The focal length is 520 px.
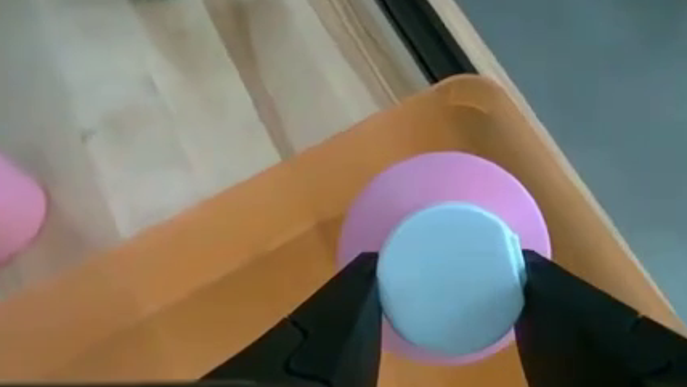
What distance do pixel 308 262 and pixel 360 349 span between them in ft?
0.608

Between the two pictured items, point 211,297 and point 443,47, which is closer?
point 211,297

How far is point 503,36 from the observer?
133.5 cm

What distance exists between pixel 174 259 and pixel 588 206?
0.169 m

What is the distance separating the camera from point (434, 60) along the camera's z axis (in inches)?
11.46

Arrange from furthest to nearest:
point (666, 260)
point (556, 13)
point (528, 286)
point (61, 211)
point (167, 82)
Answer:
point (556, 13) → point (666, 260) → point (167, 82) → point (61, 211) → point (528, 286)

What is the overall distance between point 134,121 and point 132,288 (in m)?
0.106

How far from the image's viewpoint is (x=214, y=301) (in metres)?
0.256

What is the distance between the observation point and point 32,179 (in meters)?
0.281

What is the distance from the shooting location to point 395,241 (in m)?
0.092

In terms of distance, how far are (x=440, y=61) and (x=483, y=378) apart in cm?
16.9

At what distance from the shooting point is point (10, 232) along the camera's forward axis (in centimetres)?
25.8

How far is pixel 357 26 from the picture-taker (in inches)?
12.32

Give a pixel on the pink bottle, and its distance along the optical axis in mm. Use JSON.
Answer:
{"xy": [445, 180], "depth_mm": 122}

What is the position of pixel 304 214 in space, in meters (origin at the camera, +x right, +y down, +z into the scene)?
(-0.018, 0.010, 0.258)

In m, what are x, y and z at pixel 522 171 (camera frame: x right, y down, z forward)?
(0.084, -0.010, 0.235)

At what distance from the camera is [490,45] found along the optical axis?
1.325 m

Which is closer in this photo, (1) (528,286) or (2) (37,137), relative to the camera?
(1) (528,286)
